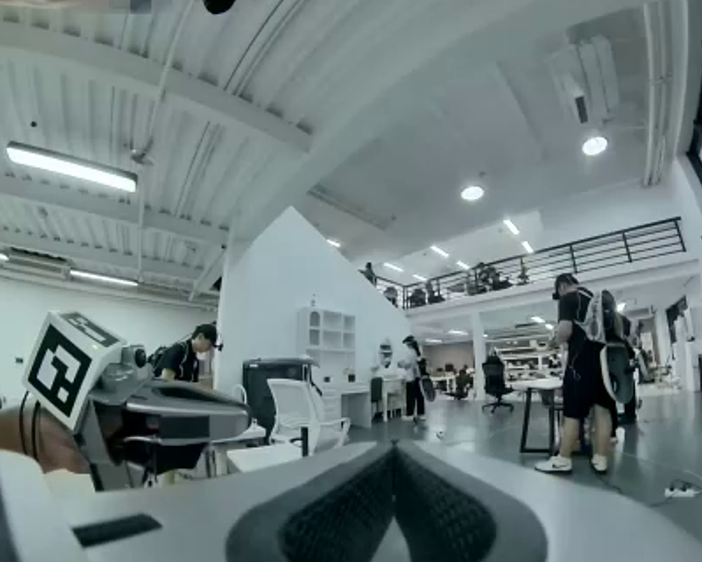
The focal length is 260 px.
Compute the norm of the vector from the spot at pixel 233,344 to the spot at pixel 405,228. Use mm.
roughly 7340 mm
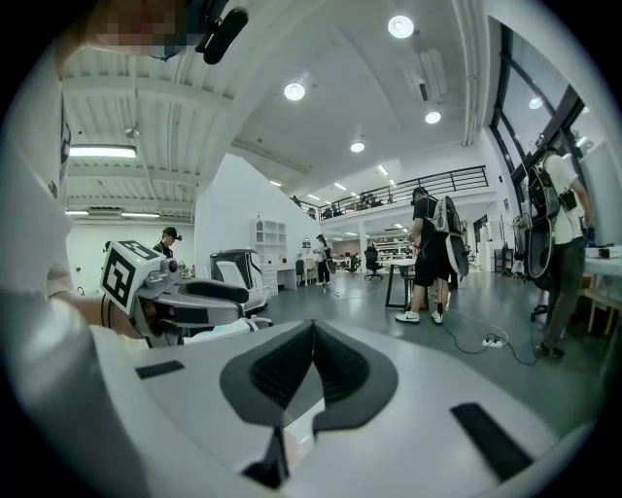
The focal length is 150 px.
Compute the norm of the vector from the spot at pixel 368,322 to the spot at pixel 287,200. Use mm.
roughly 4221 mm
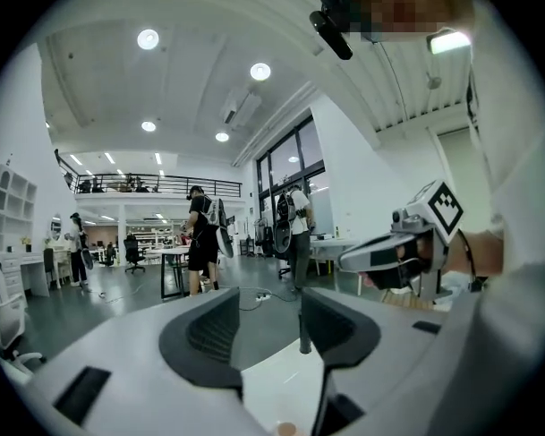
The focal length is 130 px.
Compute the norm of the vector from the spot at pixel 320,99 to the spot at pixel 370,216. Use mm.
roughly 3546 mm
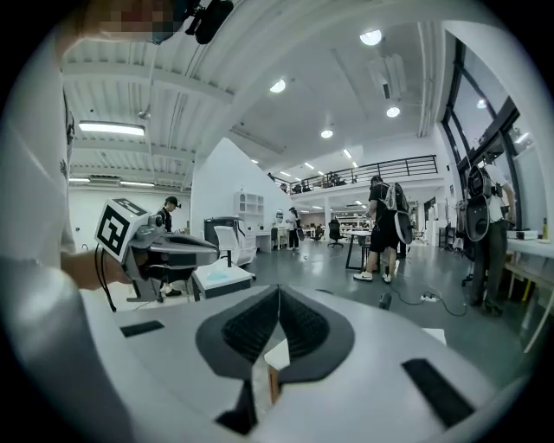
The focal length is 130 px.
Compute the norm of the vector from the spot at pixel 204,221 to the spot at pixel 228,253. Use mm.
roughly 1551 mm
